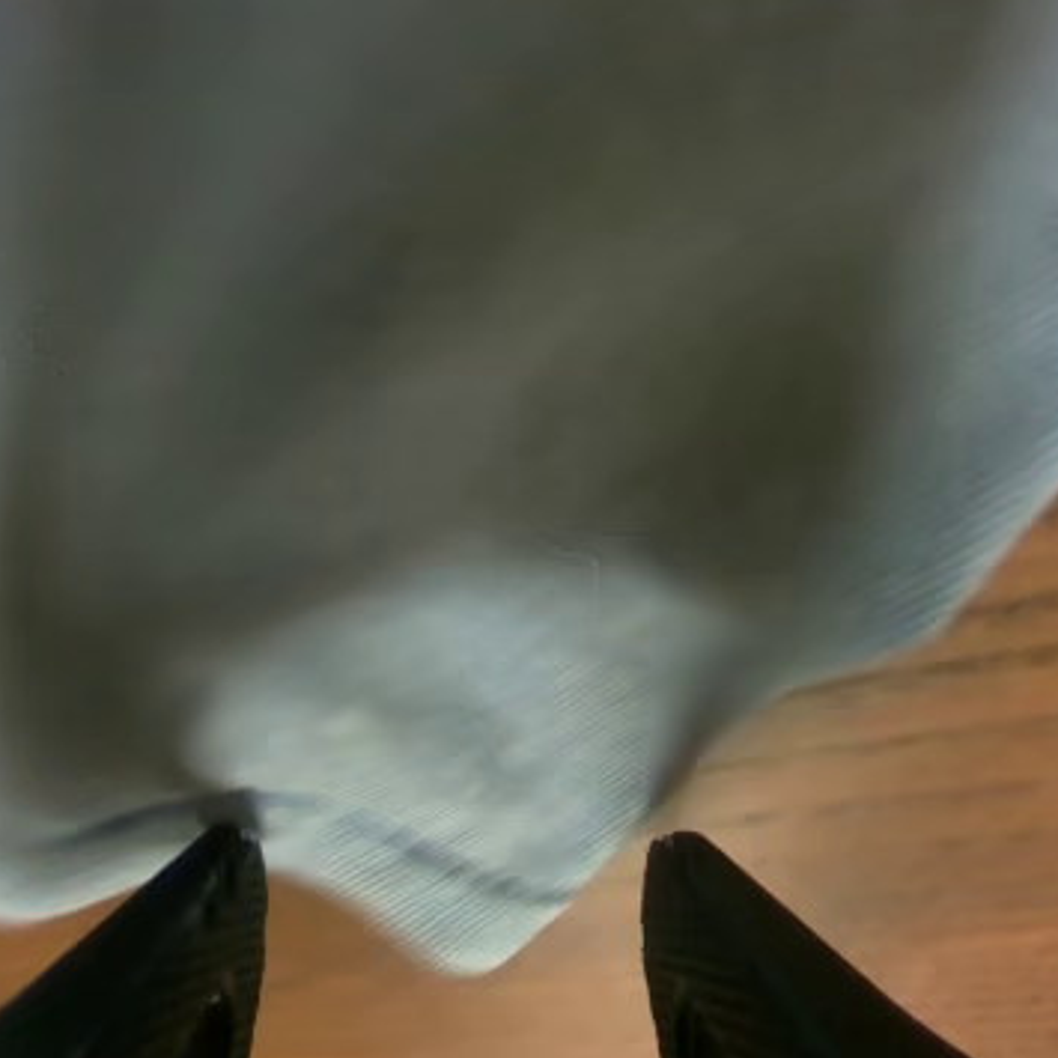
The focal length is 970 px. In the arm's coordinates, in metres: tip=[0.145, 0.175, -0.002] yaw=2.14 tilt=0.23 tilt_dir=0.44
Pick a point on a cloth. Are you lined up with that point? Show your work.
Cloth: pixel (323, 397)
Going straight down, the gripper lands at: (451, 814)
Error right in the image ≈ -0.011 m
Error up in the image ≈ 0.048 m
Image right, in the arm's axes = (cos(yaw), sin(yaw)) = (cos(2.14), sin(2.14)) = (-0.539, 0.842)
Image up, in the arm's axes = (-sin(yaw), cos(yaw)) = (-0.842, -0.539)
Move = error right · image right + error up · image up = -0.011 · (-0.539, 0.842) + 0.048 · (-0.842, -0.539) = (-0.034, -0.035) m
Goal = tip + move = (0.145, 0.175) + (-0.034, -0.035) = (0.111, 0.140) m
Distance to move = √((-0.034)² + (-0.035)²) = 0.049 m
Lined up (within 0.02 m)? 0.049 ≥ 0.02, so no
